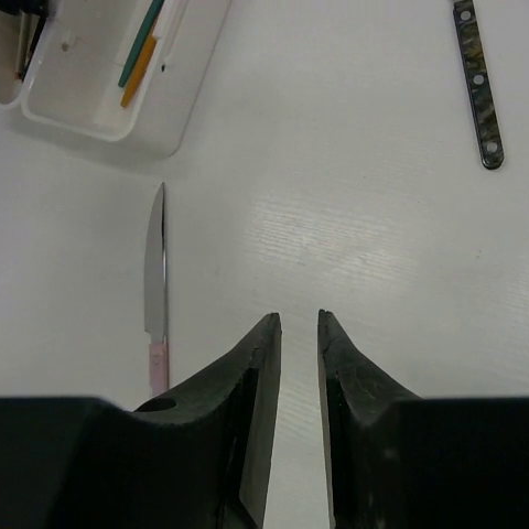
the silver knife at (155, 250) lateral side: left
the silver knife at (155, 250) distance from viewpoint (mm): 328
